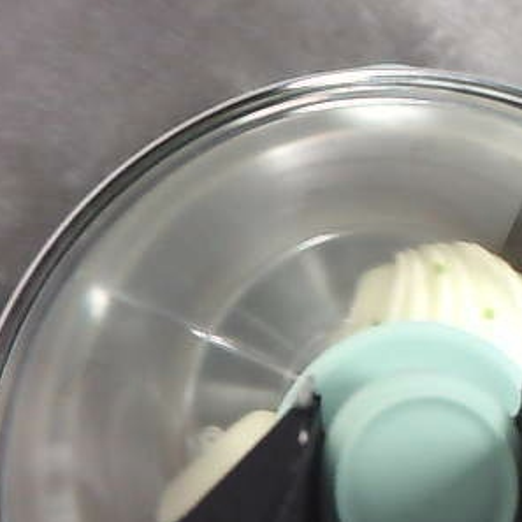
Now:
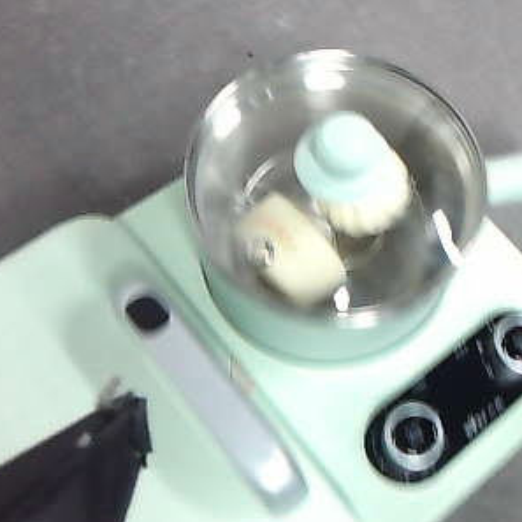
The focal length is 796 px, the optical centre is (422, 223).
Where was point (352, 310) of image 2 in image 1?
out of view
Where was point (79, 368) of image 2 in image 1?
out of view
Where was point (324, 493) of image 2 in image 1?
out of view
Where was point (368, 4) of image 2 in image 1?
out of view
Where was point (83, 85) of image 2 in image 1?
out of view
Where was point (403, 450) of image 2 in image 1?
out of view
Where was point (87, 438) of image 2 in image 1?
on the gripper
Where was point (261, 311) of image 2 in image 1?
out of view
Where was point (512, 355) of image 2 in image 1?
out of view
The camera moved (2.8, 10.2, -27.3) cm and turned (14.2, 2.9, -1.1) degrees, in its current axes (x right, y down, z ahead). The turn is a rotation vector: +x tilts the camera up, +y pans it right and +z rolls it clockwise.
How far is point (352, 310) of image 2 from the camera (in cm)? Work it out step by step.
Match in image 1: out of view, so can't triangulate
Estimated depth ≈ 39.2 cm
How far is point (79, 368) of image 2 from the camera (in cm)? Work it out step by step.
Match in image 1: out of view, so can't triangulate
Estimated depth ≈ 41.1 cm
